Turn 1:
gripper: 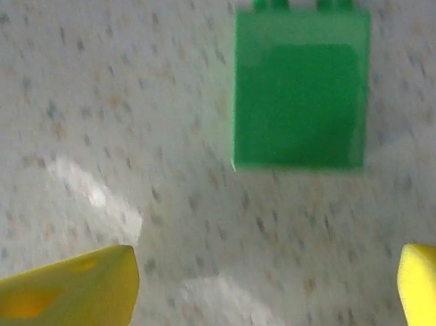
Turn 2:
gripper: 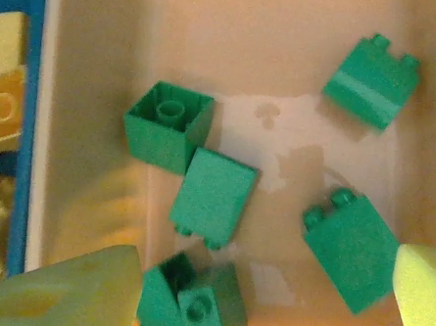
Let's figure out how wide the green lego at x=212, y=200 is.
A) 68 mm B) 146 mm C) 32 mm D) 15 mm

C

